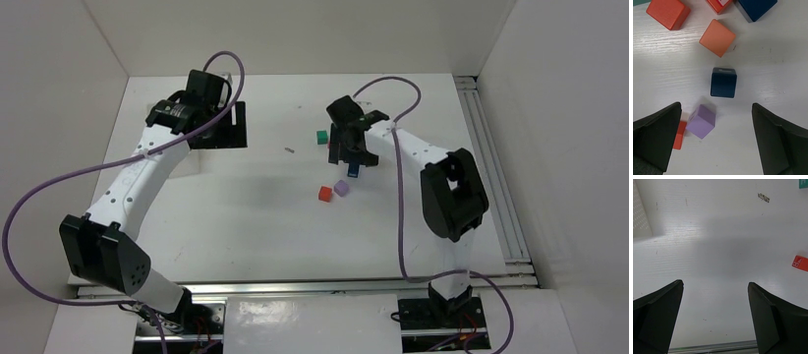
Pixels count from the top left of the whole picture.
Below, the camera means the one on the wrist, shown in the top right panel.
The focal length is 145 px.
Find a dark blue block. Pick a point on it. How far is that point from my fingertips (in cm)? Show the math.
Where the fingertips would meet: pixel (715, 105), depth: about 14.9 cm
Dark blue block: pixel (723, 82), depth: about 17.2 cm
Forward = object depth - fingertip depth = 17.2 - 14.9 = 2.3 cm
Right of the fingertips: about 0.9 cm
Down from the fingertips: about -2.4 cm
Straight-line distance = sqrt(forward^2 + right^2 + down^2) = sqrt(2.3^2 + 0.9^2 + (-2.4)^2) = 3.4 cm
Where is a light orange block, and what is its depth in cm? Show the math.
Pixel: (717, 38)
Opposite edges: (705, 29), (729, 46)
Apparent span = sqrt((729 - 705)^2 + (46 - 29)^2) = 29 px
Actual span: about 3.0 cm
Depth = focal length * actual span / apparent span = 145 * 3.0 / 29 = 15.0 cm
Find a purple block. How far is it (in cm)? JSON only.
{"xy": [702, 121], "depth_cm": 19.2}
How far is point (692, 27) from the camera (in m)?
0.176
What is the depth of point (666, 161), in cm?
11.0
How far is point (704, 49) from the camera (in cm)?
18.6
